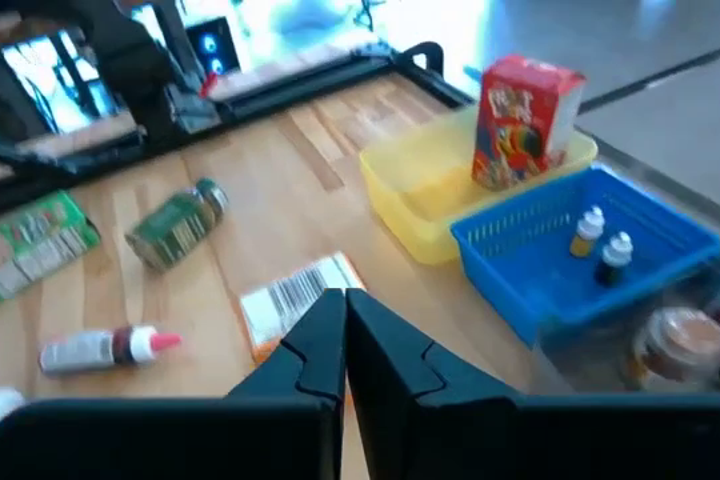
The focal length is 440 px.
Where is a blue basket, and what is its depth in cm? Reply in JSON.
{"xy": [536, 284], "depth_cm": 36.7}
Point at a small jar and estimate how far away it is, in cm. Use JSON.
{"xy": [679, 351], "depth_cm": 25.5}
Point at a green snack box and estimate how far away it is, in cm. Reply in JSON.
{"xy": [48, 234], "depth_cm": 47.1}
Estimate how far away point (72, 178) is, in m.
0.584
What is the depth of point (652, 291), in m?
0.290
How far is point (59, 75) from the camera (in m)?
2.719
